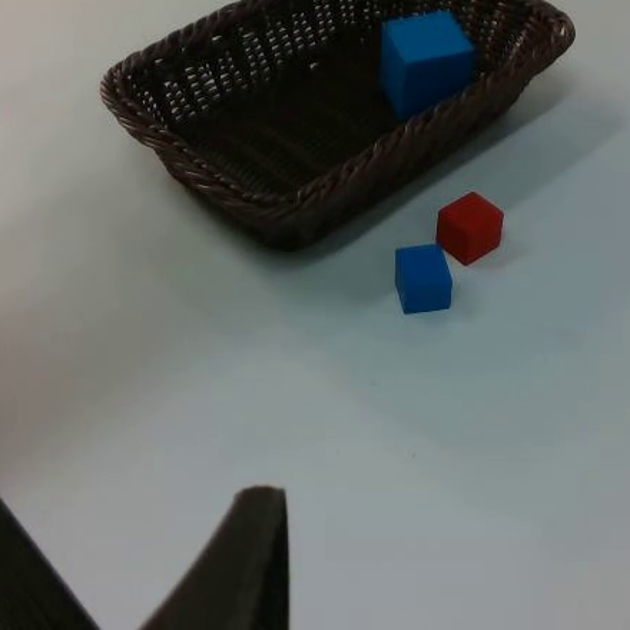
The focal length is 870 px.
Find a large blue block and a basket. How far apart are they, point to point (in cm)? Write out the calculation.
Large blue block: pixel (424, 63), depth ≈ 59.0 cm
Basket: pixel (225, 179), depth ≈ 50.7 cm
Offset across the image ≈ 15.4 cm
Depth offset = 59.0 - 50.7 = 8.3 cm
Straight-line distance = sqrt(offset across the image^2 + depth offset^2) = sqrt(15.4^2 + 8.3^2) = 17.5 cm
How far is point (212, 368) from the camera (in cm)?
49.9
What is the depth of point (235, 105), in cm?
64.2
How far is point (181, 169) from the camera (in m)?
0.52
